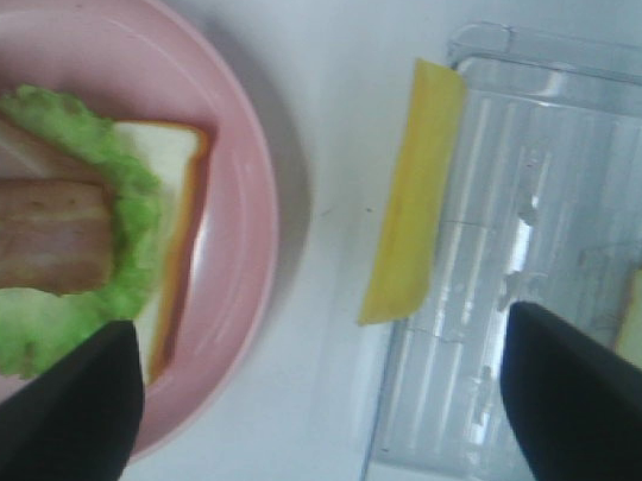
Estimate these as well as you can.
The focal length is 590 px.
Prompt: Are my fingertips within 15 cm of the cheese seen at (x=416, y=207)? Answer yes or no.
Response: yes

